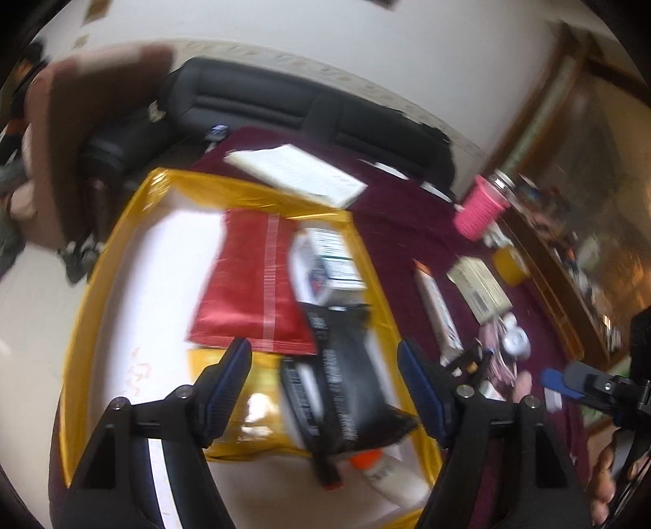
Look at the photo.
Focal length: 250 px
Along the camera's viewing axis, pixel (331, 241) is 24.8 centimeters out.
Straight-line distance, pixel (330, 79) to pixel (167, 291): 158.1 centimeters.
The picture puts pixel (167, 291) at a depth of 16.7 centimeters.
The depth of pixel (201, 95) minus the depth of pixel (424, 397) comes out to 87.4 centimeters.
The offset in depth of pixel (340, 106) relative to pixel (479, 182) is 65.9 centimeters.
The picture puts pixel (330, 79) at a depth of 118.8 centimeters.
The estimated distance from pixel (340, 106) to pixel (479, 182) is 99.8 centimeters.
